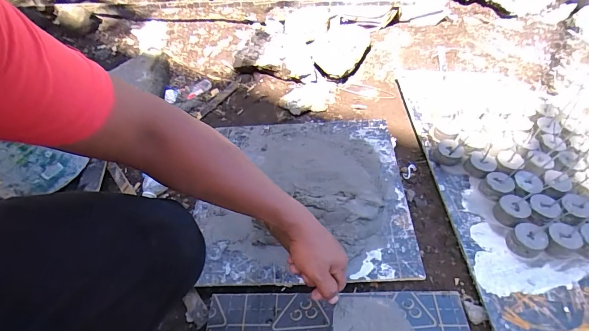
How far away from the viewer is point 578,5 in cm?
138.1

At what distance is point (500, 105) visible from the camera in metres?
0.870

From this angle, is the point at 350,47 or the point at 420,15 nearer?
the point at 350,47

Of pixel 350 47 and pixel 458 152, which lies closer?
pixel 458 152

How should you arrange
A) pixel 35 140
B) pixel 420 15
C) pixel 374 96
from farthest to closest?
pixel 420 15 > pixel 374 96 > pixel 35 140

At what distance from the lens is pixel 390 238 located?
667mm

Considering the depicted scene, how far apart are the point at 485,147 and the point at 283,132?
461mm

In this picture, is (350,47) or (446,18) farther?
(446,18)

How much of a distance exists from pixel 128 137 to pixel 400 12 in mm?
1112

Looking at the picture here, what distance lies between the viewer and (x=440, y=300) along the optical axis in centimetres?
58.7

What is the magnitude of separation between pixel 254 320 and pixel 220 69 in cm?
81.8

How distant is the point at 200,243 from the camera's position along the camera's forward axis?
0.432 metres

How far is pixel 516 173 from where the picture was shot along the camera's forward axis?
706mm

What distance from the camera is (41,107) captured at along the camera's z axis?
278mm

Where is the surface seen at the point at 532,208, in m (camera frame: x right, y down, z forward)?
(0.445, 0.080, 0.656)

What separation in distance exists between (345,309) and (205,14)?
46.87 inches

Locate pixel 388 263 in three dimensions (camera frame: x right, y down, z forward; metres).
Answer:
(0.170, 0.177, 0.633)

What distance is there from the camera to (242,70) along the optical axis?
1.094 m

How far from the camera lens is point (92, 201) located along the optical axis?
0.414 m

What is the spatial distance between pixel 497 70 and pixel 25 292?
1.185m

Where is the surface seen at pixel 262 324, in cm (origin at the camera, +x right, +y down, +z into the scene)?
(-5.2, 26.1, 57.7)

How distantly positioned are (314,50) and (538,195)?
672 millimetres

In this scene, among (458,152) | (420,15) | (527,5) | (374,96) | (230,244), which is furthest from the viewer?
(527,5)
